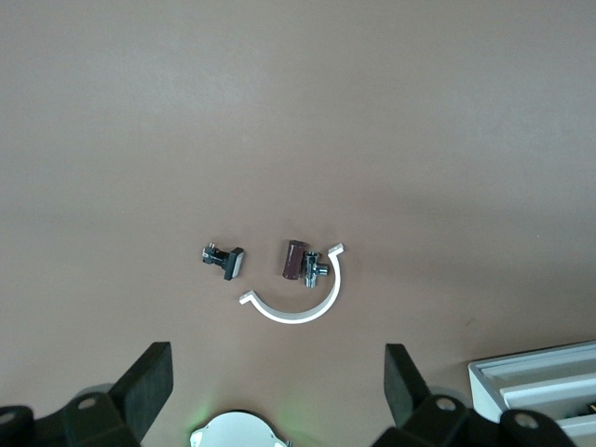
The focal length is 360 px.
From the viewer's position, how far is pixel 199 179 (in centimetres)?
58.4

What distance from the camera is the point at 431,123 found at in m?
0.56

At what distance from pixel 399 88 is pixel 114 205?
0.49 m

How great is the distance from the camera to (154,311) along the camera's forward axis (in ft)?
2.11

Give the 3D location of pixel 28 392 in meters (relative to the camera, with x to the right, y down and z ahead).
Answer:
(-0.524, 0.317, 0.689)

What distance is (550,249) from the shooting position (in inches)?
23.59

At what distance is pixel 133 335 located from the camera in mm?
655

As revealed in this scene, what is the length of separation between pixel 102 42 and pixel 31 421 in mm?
589

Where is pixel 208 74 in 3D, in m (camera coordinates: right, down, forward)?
(-0.141, -0.233, 0.545)

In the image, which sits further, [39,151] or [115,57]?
[39,151]

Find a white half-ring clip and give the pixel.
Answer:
[296, 318]

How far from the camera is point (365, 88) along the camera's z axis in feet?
1.79

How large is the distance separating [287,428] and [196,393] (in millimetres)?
189

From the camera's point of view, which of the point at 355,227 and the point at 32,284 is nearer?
the point at 355,227

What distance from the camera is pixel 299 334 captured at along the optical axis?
647 mm

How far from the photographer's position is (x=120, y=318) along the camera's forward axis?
647 millimetres

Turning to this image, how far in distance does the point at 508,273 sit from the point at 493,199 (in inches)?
5.27

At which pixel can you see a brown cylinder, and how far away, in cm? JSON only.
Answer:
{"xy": [295, 260], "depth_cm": 59.0}

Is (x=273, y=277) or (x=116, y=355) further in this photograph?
(x=116, y=355)
